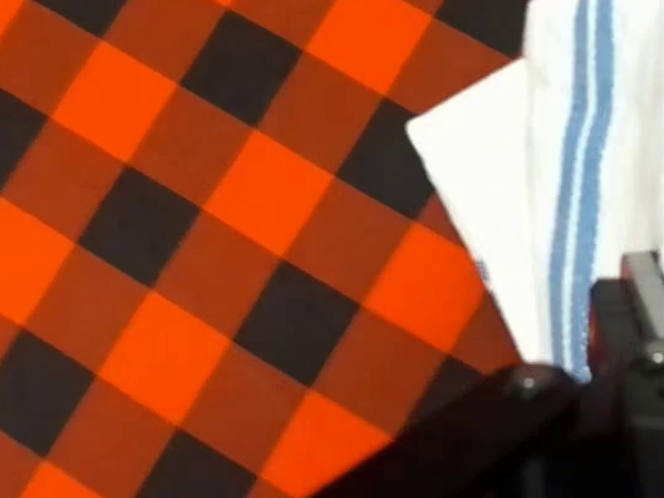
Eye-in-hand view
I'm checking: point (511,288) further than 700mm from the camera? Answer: no
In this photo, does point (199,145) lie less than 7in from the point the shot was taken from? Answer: no
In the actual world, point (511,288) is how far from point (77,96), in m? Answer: 0.211
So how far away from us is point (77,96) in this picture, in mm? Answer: 426
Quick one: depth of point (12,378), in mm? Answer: 421
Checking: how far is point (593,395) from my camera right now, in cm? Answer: 12.2
